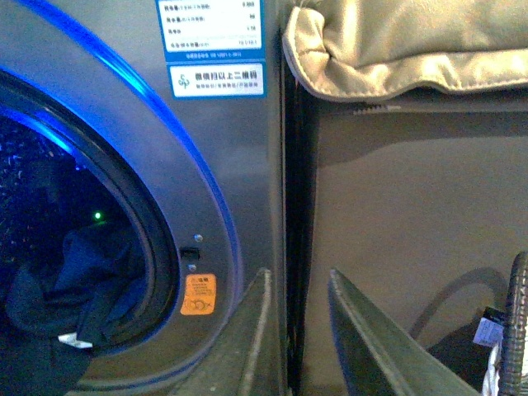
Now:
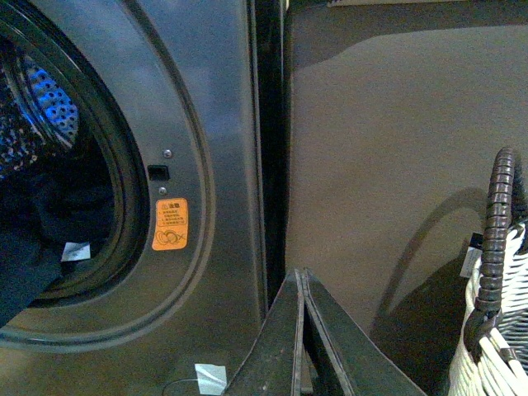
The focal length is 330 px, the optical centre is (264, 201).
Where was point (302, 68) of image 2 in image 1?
[327, 165]
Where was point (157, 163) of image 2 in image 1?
[188, 246]
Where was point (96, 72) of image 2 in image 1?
[137, 172]
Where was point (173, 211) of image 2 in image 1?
[202, 284]
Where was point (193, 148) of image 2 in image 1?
[223, 234]
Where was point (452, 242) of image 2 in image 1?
[464, 313]
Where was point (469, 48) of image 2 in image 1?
[484, 154]
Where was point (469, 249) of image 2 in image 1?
[482, 320]
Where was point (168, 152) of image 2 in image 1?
[199, 237]
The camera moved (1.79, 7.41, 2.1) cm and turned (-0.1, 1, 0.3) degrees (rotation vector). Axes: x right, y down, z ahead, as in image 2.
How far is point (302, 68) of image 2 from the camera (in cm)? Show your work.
Same point in image 1: (327, 165)
Lens distortion: small
Without the rotation = (327, 165) rotated by (0.1, -1, -0.3) degrees = (321, 164)
Parallax in y = 164 − 68 = 96 px
Pixels from centre = 164 − 201 = -37 px
Depth = (focal length × move down − pixels from centre × move ahead) ÷ parallax = (330 × 7.41 − (-37) × 2.1) ÷ 96 = (2445.3 − (-77.7)) ÷ 96 = 2523 ÷ 96 = 26.3 cm
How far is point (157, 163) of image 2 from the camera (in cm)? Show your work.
Same point in image 1: (188, 246)
Lens distortion: small
Without the rotation = (188, 246) rotated by (0.1, -1, -0.3) degrees = (182, 246)
Parallax in y = 246 − 163 = 83 px
Pixels from centre = 246 − 201 = 45 px
Depth = (focal length × move down − pixels from centre × move ahead) ÷ parallax = (330 × 7.41 − 45 × 2.1) ÷ 83 = (2445.3 − 94.5) ÷ 83 = 2350.8 ÷ 83 = 28.3 cm
